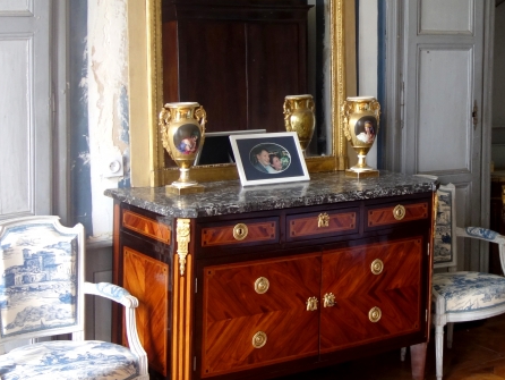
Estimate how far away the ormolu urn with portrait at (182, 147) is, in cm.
383.0
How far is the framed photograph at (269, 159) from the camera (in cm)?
412.1
